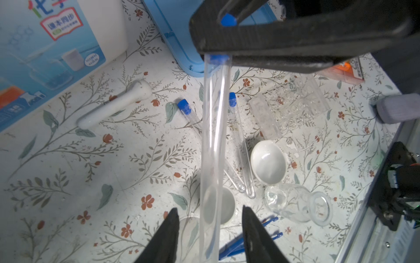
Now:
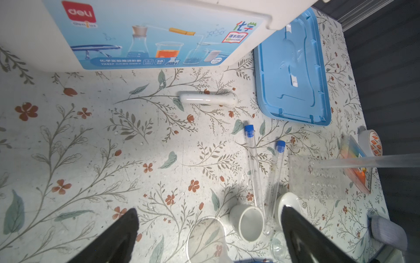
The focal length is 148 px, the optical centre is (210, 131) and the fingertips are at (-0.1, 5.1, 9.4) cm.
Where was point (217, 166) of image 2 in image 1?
[165, 166]
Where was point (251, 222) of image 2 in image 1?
[224, 199]
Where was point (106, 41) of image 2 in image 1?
out of view
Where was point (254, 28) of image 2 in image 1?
out of view
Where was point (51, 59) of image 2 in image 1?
out of view
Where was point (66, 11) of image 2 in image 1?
out of view
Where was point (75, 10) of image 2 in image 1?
out of view
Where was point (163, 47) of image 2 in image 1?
out of view
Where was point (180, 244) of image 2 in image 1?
out of view
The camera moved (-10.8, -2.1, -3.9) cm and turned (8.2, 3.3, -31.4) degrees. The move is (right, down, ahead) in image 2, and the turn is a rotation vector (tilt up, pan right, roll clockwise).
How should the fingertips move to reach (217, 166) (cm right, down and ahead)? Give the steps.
In image 1: (165, 166)
Lens distortion: small
Without the rotation = (165, 166) rotated by (-8.2, -3.3, 31.4) degrees = (136, 156)
Disparity in x = 136 - 217 = -81 px
Pixels from centre = 136 - 210 = -74 px
Depth = (focal length * move right - pixels from centre * move ahead) / disparity = (148 * (-10.8) - (-74) * (-3.9)) / (-81) = (-1598.4 - 288.6) / (-81) = -1887 / (-81) = 23.3 cm
Right of the camera: about 1.2 cm
Down from the camera: about 5.1 cm
From the fingertips = (right, down, depth) - fingertips = (1.2, 5.1, 23.3) - (-0.1, 5.1, 9.4) = (1.3, 0.0, 13.9) cm
Between the fingers? no
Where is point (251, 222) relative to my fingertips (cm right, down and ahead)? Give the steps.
In image 1: (224, 199)
Lens distortion: small
Without the rotation = (224, 199) rotated by (-8.2, -3.3, 31.4) degrees = (170, 221)
Disparity in x = 170 - 251 = -81 px
Pixels from centre = 170 - 210 = -40 px
Depth = (focal length * move right - pixels from centre * move ahead) / disparity = (148 * (-10.8) - (-40) * (-3.9)) / (-81) = (-1598.4 - 156) / (-81) = -1754.4 / (-81) = 21.7 cm
Right of the camera: about 6.1 cm
Down from the camera: about 12.4 cm
From the fingertips = (right, down, depth) - fingertips = (6.1, 12.4, 21.7) - (-0.1, 5.1, 9.4) = (6.2, 7.3, 12.3) cm
Between the fingers? no
